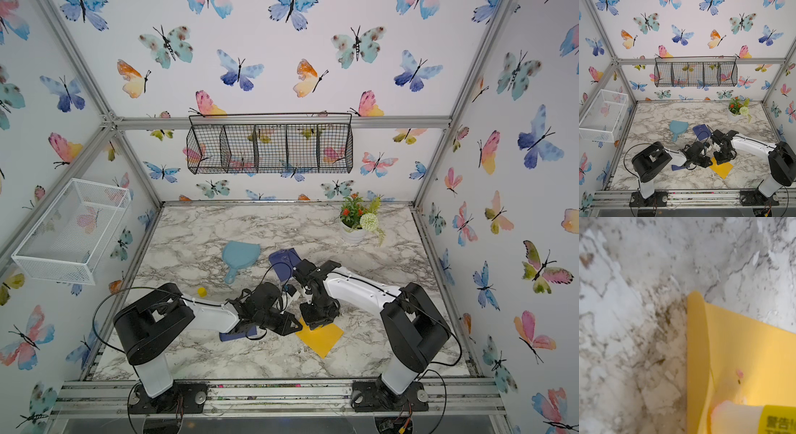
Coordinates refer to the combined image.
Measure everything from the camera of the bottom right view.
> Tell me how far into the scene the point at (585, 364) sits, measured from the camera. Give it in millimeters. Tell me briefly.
The estimated depth of the point at (585, 364) from the camera is 76 mm.
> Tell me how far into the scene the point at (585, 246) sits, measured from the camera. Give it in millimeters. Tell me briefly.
The estimated depth of the point at (585, 246) from the camera is 84 mm.
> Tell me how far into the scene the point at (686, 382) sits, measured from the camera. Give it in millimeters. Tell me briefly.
The estimated depth of the point at (686, 382) from the camera is 102 mm.
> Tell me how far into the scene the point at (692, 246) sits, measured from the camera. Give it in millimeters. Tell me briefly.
The estimated depth of the point at (692, 246) from the camera is 118 mm.
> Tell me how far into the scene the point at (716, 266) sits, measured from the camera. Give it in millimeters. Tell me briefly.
The estimated depth of the point at (716, 266) from the camera is 128 mm.
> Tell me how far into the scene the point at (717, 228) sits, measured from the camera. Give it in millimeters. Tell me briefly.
The estimated depth of the point at (717, 228) from the camera is 133 mm.
